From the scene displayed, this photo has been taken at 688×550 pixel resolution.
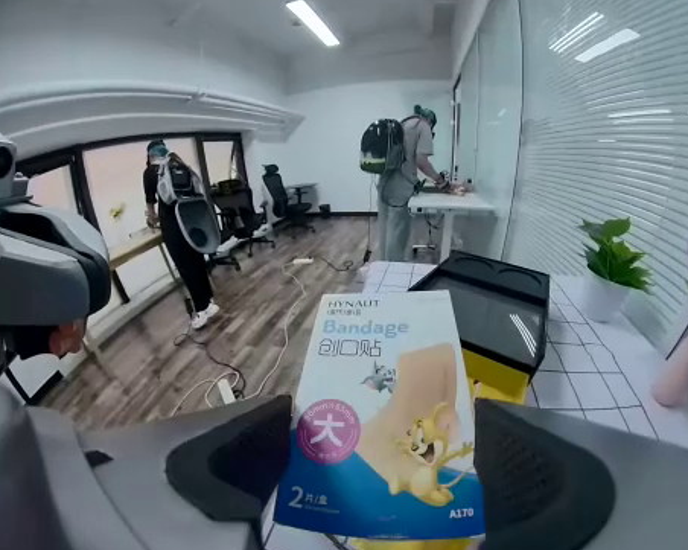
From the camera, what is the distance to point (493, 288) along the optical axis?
1.102 ft

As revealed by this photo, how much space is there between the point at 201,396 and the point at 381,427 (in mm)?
1499

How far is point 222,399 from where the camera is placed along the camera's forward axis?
113.0 cm

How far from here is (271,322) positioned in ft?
5.738

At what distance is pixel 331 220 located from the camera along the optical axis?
4520mm

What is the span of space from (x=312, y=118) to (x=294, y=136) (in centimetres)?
48.7

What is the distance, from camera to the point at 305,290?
84.94 inches

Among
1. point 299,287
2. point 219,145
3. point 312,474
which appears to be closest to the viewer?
point 312,474

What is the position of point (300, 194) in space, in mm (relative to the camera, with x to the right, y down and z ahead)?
(-787, -1431, 4035)

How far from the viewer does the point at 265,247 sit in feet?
11.182

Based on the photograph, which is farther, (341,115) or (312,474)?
(341,115)

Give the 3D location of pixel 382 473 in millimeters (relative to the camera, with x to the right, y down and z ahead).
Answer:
(13, 76, 71)

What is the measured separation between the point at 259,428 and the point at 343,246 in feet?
10.256

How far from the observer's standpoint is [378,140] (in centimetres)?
157.5

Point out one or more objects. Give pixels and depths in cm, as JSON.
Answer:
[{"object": "bandage package", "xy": [384, 395], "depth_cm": 9.4}]

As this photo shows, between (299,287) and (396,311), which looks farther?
(299,287)

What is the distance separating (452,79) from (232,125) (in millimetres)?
3531

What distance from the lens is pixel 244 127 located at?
332.8cm
